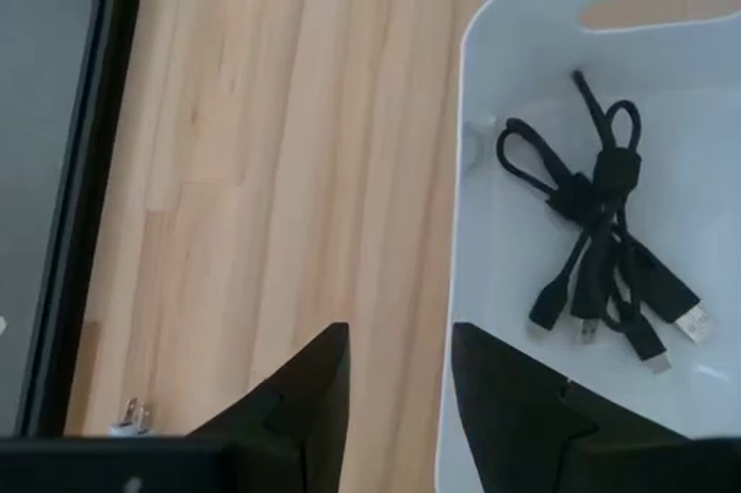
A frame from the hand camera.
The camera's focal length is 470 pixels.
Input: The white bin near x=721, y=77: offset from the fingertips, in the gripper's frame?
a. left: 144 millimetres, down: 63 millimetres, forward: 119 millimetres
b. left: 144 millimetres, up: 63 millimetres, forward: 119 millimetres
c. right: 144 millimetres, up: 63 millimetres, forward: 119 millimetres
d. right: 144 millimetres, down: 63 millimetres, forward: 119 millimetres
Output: c
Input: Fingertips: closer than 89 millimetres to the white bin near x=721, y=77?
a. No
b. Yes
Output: a
